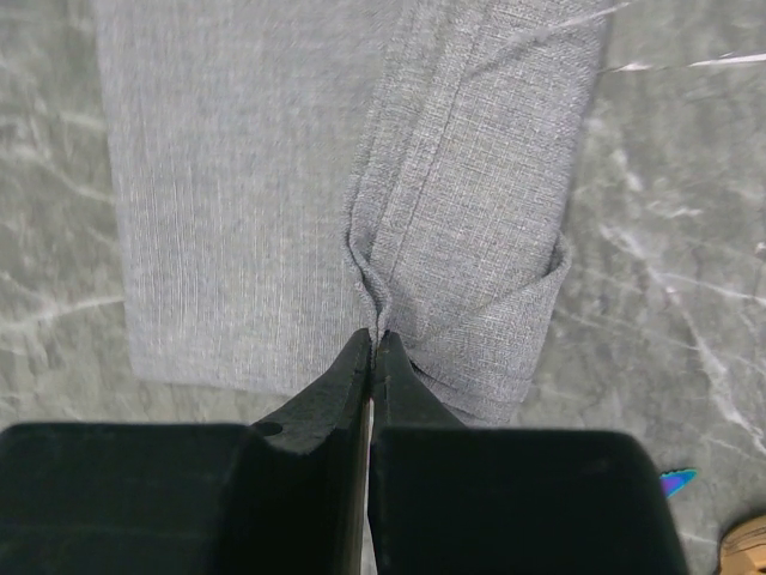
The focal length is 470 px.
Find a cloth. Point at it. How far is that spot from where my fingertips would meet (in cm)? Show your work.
Where the fingertips would meet: at (375, 343), depth ≈ 14.9 cm
Cloth: at (237, 101), depth ≈ 18.3 cm
Forward = object depth − fingertip depth = 18.3 − 14.9 = 3.4 cm
Right of the fingertips ≈ -5.5 cm
Down from the fingertips ≈ -9.0 cm
Total distance = √(forward² + right² + down²) = √(3.4² + (-5.5)² + (-9.0)²) = 11.1 cm
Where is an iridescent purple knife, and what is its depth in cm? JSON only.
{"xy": [674, 482], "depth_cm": 20.0}
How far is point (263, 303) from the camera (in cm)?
19.8
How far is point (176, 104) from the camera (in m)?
0.19
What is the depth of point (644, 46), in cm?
16.8
